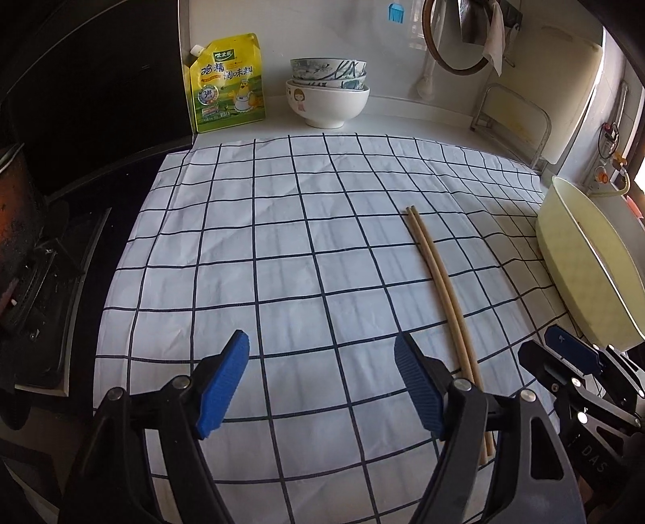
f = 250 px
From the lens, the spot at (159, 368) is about 0.124 m away.
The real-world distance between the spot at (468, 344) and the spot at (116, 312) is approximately 0.261 m.
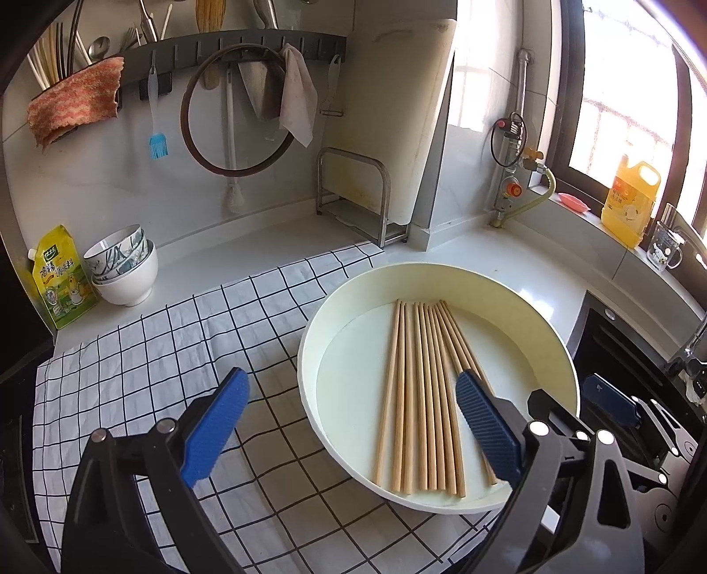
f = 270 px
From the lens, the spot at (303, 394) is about 0.191 m away.
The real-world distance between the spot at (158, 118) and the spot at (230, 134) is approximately 0.146 m.
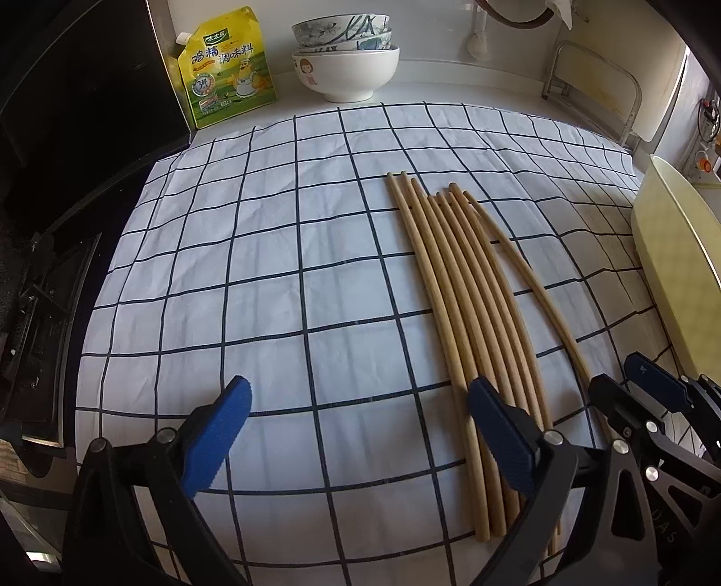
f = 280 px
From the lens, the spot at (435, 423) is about 0.113 m away.
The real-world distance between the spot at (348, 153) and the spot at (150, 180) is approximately 0.215 m.
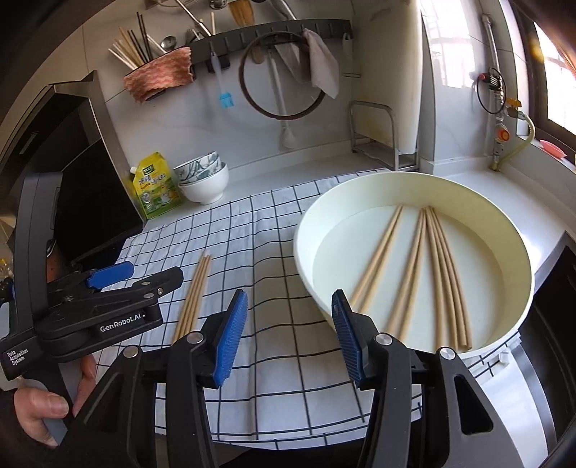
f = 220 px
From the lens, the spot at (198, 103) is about 0.457 m away.
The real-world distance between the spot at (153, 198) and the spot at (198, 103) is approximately 0.295 m.
